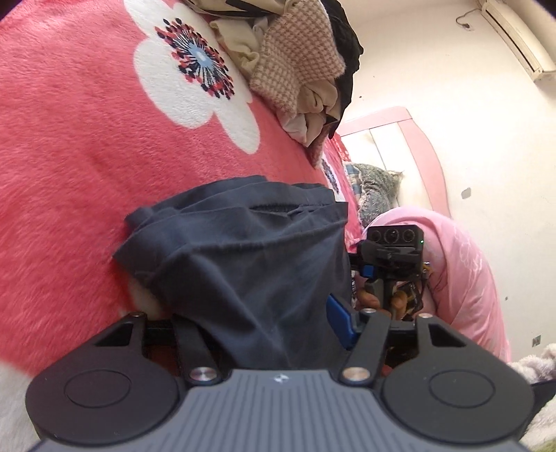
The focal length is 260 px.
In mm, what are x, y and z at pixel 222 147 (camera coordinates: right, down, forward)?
(-50, -79, 210)

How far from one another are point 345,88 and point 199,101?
13.24 inches

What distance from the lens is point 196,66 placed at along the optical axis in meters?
0.208

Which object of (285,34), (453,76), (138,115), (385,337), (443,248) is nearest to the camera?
(385,337)

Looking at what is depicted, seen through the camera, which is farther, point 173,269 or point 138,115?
point 138,115

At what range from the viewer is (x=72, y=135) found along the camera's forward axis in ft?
0.271

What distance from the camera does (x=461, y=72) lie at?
1.188 m

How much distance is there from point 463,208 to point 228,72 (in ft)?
5.216

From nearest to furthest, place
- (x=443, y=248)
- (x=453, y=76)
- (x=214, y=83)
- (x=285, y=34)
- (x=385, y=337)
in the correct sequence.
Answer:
(x=385, y=337) < (x=214, y=83) < (x=285, y=34) < (x=443, y=248) < (x=453, y=76)

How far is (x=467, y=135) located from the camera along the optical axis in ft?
4.079

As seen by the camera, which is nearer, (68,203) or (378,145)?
(68,203)

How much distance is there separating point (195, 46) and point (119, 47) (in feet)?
0.435

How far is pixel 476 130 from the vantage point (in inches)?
47.67

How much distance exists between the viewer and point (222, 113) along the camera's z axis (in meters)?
0.232

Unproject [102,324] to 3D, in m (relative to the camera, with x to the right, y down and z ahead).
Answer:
(-0.069, 0.033, 0.079)

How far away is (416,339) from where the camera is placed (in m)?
0.075

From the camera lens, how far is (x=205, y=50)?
0.238 m

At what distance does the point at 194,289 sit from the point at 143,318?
0.024 meters

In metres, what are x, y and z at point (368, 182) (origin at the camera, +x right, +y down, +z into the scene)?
(0.446, -0.285, 1.229)

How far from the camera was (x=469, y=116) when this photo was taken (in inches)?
47.90

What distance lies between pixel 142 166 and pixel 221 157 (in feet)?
0.297

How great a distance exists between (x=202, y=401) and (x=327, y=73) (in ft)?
1.559

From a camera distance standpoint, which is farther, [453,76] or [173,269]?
[453,76]
